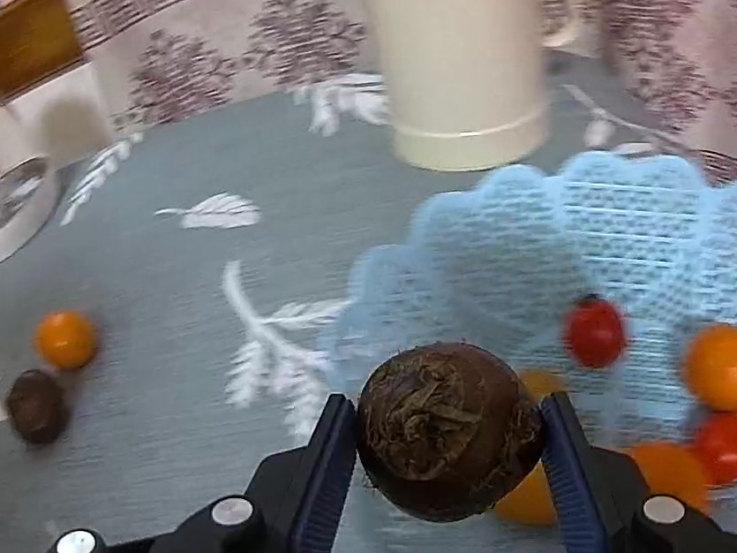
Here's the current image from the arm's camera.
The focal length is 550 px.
How wide do my fingers need to spread to hold the dark brown fruit at (450, 433)? No need to be exact. Answer: ~38 mm
Out of the dark brown fruit at (450, 433) and the light blue lattice basket at (494, 261), which one is the farther away? Answer: The light blue lattice basket
